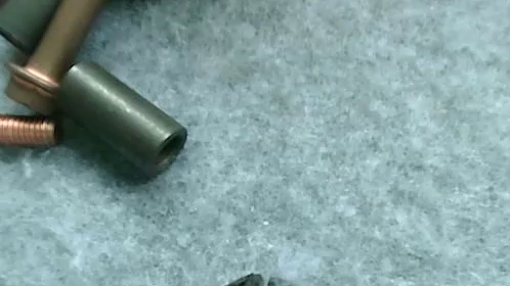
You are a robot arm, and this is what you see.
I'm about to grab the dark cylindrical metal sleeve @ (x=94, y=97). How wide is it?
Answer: 1.6 centimetres
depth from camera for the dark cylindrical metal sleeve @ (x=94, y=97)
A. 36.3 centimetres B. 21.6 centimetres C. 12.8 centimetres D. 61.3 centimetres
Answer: C
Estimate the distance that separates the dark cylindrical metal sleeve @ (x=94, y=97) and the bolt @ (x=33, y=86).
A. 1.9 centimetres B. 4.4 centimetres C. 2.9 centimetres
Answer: A
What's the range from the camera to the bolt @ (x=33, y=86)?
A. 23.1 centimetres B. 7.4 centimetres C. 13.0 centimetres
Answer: C
